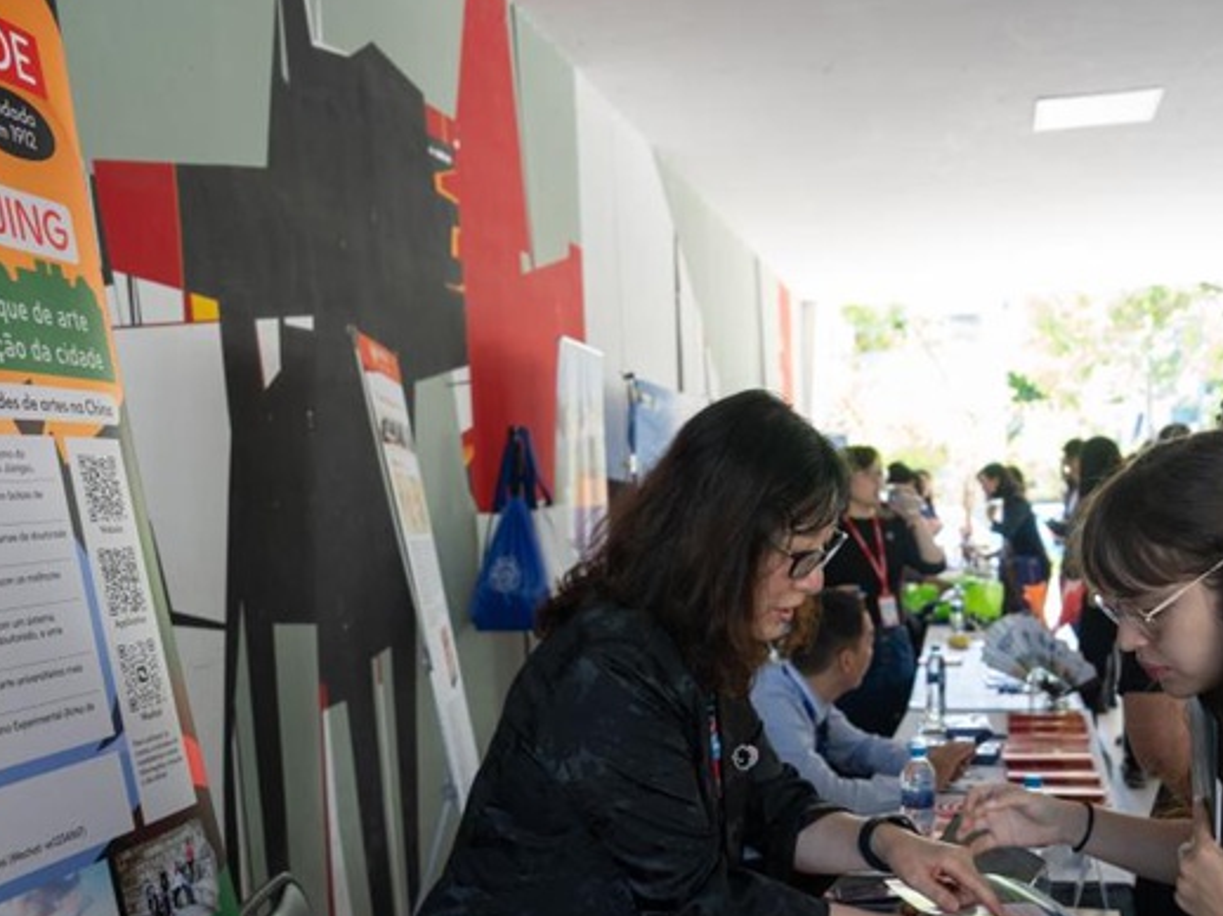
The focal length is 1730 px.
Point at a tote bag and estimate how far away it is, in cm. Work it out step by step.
Location: (513, 546)
Edges: (506, 631), (522, 428)
Apparent size = sqrt((522 - 506)^2 + (631 - 428)^2) = 204 px
Real size: about 51.8 cm
Depth = focal length * real size / apparent size = 1730 * 51.8 / 204 = 439.3 cm
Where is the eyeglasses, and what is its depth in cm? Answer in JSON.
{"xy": [1160, 607], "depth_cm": 179.7}
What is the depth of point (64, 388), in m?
2.069
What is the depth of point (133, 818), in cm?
210.0
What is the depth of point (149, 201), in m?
2.856
